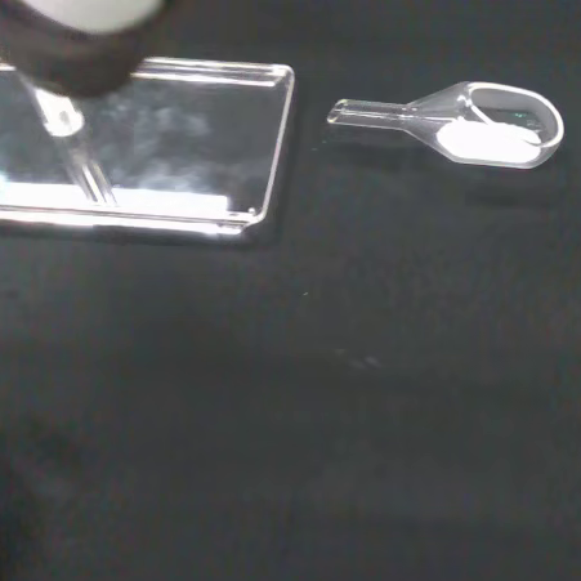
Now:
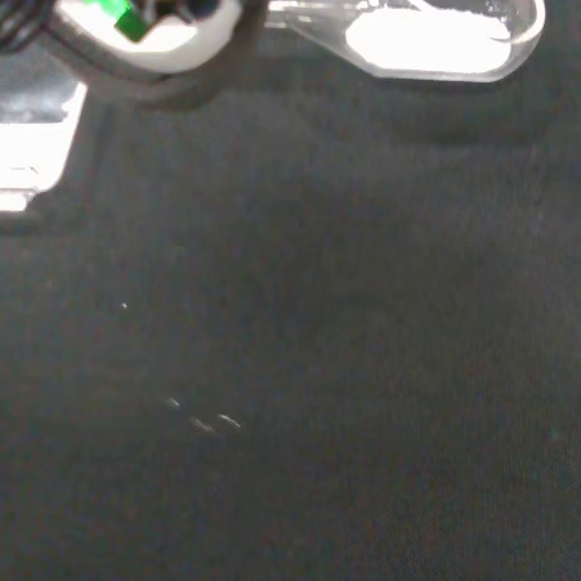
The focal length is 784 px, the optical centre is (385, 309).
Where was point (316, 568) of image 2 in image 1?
[427, 443]
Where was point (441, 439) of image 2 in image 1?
[498, 377]
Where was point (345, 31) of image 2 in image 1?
[436, 133]
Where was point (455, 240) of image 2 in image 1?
[506, 264]
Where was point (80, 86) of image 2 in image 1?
[273, 160]
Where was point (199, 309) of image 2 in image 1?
[352, 299]
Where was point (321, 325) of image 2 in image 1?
[426, 311]
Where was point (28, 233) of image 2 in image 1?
[245, 249]
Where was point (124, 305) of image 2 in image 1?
[305, 294]
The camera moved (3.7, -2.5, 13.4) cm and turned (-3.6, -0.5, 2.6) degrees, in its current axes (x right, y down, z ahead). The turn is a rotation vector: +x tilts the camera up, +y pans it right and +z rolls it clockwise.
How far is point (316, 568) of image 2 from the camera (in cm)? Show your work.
Same point in image 1: (427, 443)
Lens distortion: small
Without the rotation = (427, 443) rotated by (3.6, 0.5, -2.6) degrees = (438, 391)
Shift in y = 391 - 568 = -177 px
Pixels from centre = 391 - 309 = 82 px
Depth = (focal length × move down - pixels from centre × move ahead) / shift = (784 × (-2.5) - 82 × 13.4) / (-177) = (-1960 - 1098.8) / (-177) = -3058.8 / (-177) = 17.3 cm
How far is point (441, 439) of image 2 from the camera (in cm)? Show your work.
Same point in image 1: (498, 377)
Lens distortion: small
Without the rotation = (498, 377) rotated by (3.6, 0.5, -2.6) degrees = (506, 322)
Shift in y = 322 - 439 = -117 px
Pixels from centre = 322 - 309 = 13 px
Depth = (focal length × move down - pixels from centre × move ahead) / shift = (784 × (-2.5) - 13 × 13.4) / (-117) = (-1960 - 174.2) / (-117) = -2134.2 / (-117) = 18.2 cm
